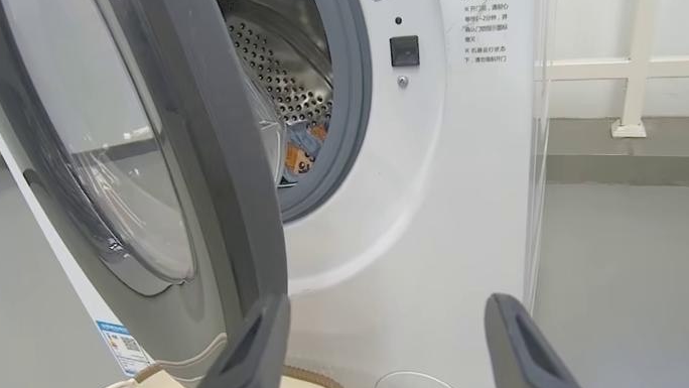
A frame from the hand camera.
Point column 368, row 116 sits 41 centimeters from the camera.
Measured from the camera, point column 571, row 188 is 107 centimeters away.
The distance of point column 349, row 3 from point column 368, row 116 is about 9 centimeters.
